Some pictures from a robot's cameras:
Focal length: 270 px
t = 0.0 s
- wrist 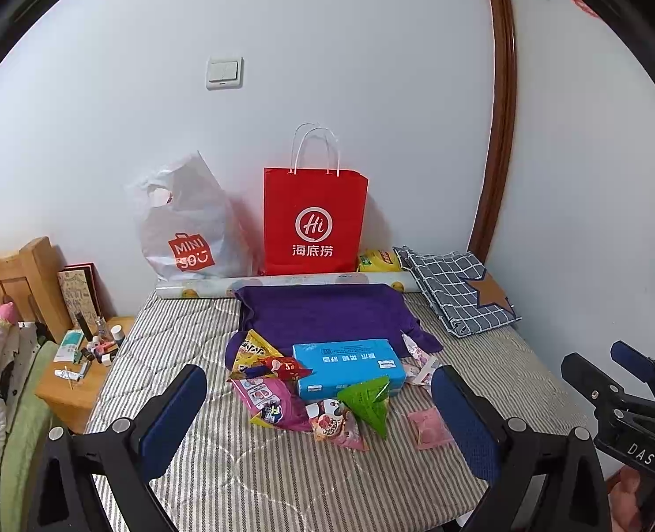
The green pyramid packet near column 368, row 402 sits 30.7 cm from the camera.
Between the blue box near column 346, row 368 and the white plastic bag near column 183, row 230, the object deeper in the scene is the white plastic bag.
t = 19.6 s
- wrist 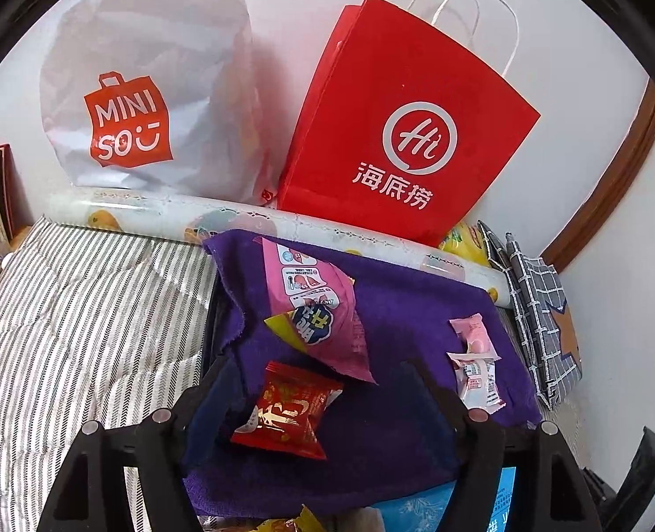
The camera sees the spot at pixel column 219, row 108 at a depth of 18.5 cm.
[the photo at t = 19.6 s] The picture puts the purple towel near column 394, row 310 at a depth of 27.1 cm.
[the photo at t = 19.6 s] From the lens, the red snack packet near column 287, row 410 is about 14.1 cm away.
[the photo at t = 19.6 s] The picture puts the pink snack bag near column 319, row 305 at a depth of 16.7 cm.
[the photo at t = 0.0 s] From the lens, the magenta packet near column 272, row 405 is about 28.7 cm away.
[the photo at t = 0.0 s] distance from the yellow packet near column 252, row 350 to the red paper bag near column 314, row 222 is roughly 34.0 cm
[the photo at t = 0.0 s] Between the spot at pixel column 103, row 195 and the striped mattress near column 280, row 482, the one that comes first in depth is the striped mattress near column 280, row 482.
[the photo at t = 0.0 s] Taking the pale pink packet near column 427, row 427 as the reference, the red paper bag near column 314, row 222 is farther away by 31.2 cm.
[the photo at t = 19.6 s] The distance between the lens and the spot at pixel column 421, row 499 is 10.0 cm.
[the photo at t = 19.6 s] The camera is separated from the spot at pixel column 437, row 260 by 31.1 cm.
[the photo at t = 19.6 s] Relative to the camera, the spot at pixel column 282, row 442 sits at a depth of 12.8 cm.
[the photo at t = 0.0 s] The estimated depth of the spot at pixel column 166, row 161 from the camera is 56.8 cm.
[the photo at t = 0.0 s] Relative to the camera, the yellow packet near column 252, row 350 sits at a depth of 37.2 cm.
